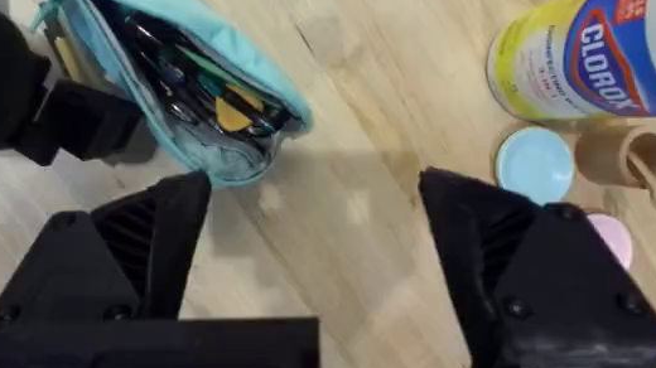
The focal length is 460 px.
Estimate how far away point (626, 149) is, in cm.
41.1
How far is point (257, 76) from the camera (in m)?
0.329
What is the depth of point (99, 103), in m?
0.299
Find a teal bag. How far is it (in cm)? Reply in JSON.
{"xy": [167, 68], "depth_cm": 38.1}
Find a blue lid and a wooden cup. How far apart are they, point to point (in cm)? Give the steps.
Blue lid: pixel (534, 163), depth ≈ 45.1 cm
Wooden cup: pixel (622, 156), depth ≈ 41.2 cm
Offset across the image ≈ 6.1 cm
Depth offset = 45.1 - 41.2 = 3.9 cm
Total distance = √(offset across the image² + depth offset²) = √(6.1² + 3.9²) = 7.2 cm
